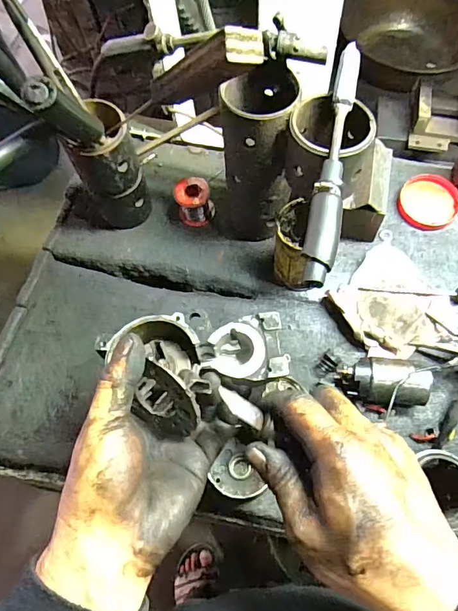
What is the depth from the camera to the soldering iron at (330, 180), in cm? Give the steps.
Edges: (353, 41), (313, 288)
Real size parallel to the image plane ≈ 23.3 cm
Apparent size = sqrt((353 - 313)^2 + (288 - 41)^2) = 250 px
Focal length ≈ 440 px
Distance = focal length * real size / apparent size = 440 * 23.3 / 250 = 41.0 cm
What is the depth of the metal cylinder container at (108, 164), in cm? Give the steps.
Edges: (85, 99), (131, 228)
Real size parallel to the image plane ≈ 18.0 cm
Apparent size = sqrt((131 - 85)^2 + (228 - 99)^2) = 137 px
Distance = focal length * real size / apparent size = 440 * 18.0 / 137 = 57.8 cm
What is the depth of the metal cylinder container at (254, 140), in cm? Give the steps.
Edges: (257, 67), (269, 237)
Real size parallel to the image plane ≈ 21.4 cm
Apparent size = sqrt((269 - 257)^2 + (237 - 67)^2) = 170 px
Distance = focal length * real size / apparent size = 440 * 21.4 / 170 = 55.4 cm
